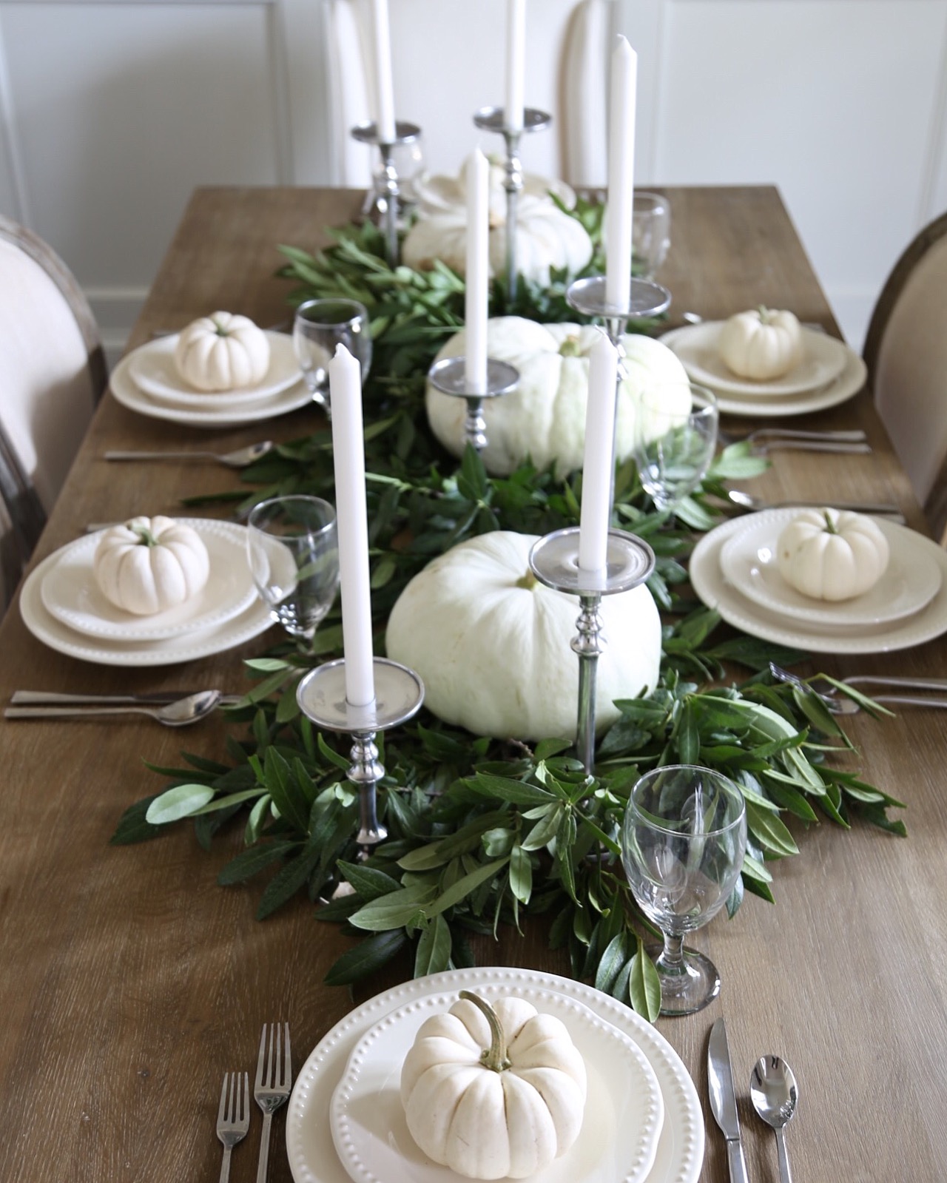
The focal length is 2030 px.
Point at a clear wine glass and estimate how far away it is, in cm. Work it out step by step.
Pixel: (683, 868)
Endpoints: (683, 764), (683, 1013)
Apparent span = 1013 − 764 = 249 px
Physical span ≈ 17.7 cm
Depth = focal length × physical span ÷ apparent span = 2030 × 17.7 ÷ 249 = 144.3 cm
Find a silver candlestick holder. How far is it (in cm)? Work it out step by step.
Pixel: (589, 592)
Endpoints: (577, 527), (587, 775)
Apparent span = √((587 − 577)² + (775 − 527)²) = 248 px
Physical span ≈ 18.2 cm
Depth = focal length × physical span ÷ apparent span = 2030 × 18.2 ÷ 248 = 149.0 cm
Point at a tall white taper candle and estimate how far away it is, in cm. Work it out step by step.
Pixel: (350, 523)
Endpoints: (343, 345), (361, 704)
Apparent span = √((361 − 343)² + (704 − 345)²) = 359 px
Physical span ≈ 25.4 cm
Depth = focal length × physical span ÷ apparent span = 2030 × 25.4 ÷ 359 = 143.6 cm
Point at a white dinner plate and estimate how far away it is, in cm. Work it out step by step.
Pixel: (136, 649)
Endpoints: (23, 620), (268, 627)
Apparent span = √((268 − 23)² + (627 − 620)²) = 245 px
Physical span ≈ 22.3 cm
Depth = focal length × physical span ÷ apparent span = 2030 × 22.3 ÷ 245 = 184.8 cm
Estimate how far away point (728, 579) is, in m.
1.897
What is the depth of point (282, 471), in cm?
214.7
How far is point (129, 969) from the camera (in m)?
1.511
